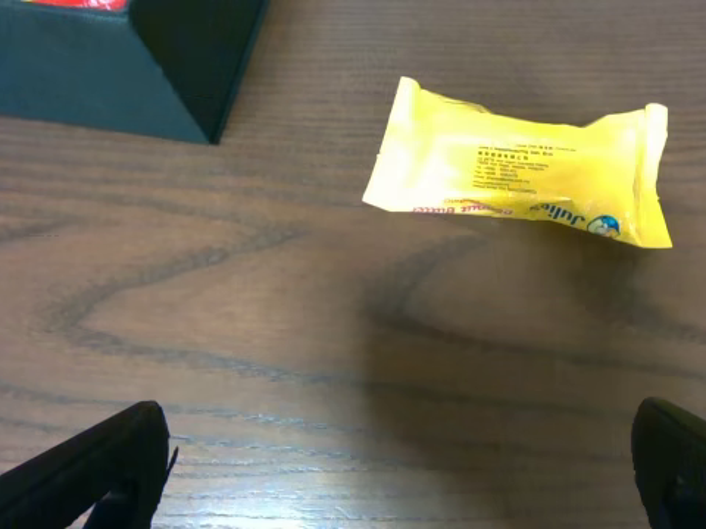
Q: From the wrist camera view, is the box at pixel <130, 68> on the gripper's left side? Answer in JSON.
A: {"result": true}
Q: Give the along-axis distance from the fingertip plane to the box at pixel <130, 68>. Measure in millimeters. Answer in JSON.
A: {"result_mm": 130}
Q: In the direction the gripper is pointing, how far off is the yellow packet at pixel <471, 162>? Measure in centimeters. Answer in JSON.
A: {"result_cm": 13.1}
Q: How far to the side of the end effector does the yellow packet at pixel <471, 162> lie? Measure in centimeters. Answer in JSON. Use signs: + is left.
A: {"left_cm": -3.3}
